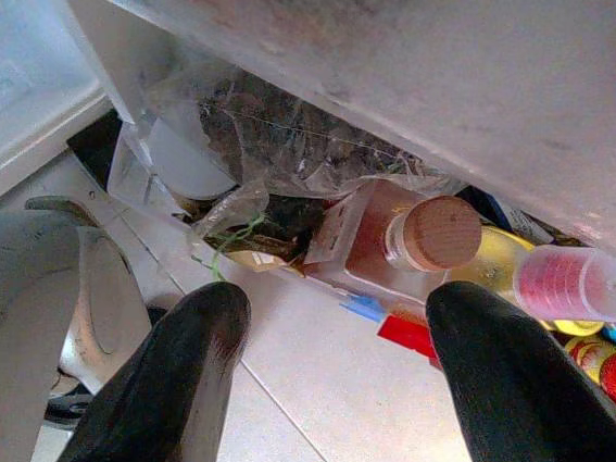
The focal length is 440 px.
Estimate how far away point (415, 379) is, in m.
0.646
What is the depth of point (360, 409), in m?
0.636
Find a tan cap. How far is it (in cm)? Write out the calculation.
Position in the image: (442, 225)
Edges: (404, 242), (479, 224)
Apparent size = √((479 − 404)² + (242 − 224)²) = 77 px
Physical size ≈ 3.3 cm
Depth = focal length × physical size ÷ apparent size = 440 × 3.3 ÷ 77 = 18.9 cm
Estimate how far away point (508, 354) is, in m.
0.070
